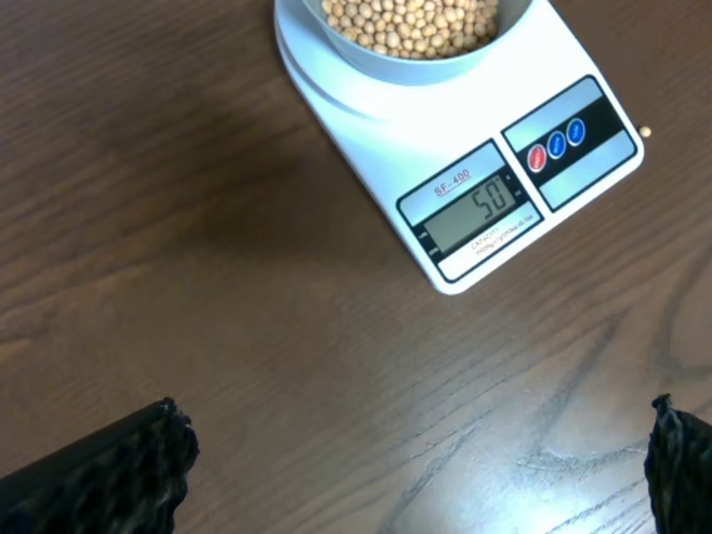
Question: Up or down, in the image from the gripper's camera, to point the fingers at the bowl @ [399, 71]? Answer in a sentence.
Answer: In this camera frame, the fingers aim at the bowl @ [399, 71] once they move up.

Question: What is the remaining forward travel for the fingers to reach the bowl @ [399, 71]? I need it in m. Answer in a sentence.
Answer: Only counting the approach direction, the bowl @ [399, 71] is forward of the fingertip plane by 0.165 m.

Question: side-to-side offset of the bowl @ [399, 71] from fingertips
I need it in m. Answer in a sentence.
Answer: For the fingers to line up with the bowl @ [399, 71], the hand should shift 0.011 m to the left.

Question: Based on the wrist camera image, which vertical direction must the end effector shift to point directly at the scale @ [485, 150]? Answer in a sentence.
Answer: In the wrist camera frame, the gripper points at the scale @ [485, 150] by going up.

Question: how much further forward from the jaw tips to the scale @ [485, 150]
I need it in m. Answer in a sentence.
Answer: Along the gripper's pointing direction, the scale @ [485, 150] lies ahead of the fingertips by 0.201 m.

